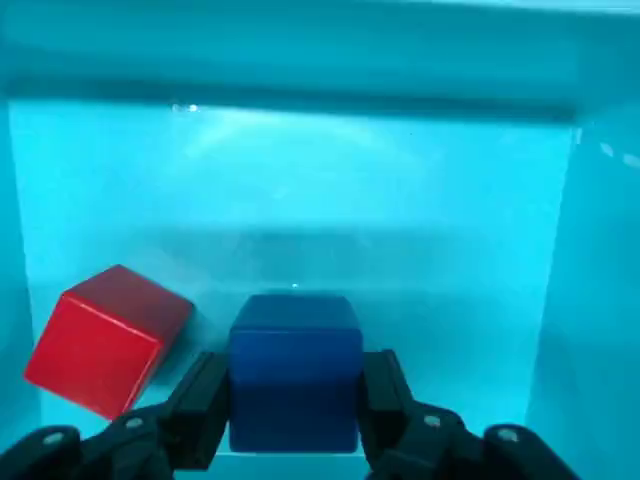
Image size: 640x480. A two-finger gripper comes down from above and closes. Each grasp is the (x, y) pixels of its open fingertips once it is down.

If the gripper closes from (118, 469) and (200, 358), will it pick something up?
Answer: No

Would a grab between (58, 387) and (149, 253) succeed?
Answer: Yes

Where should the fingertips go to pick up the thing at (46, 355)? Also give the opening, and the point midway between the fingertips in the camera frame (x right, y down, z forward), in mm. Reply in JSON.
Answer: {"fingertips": [[69, 281], [180, 369]], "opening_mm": 71, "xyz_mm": [-101, 42, 197]}

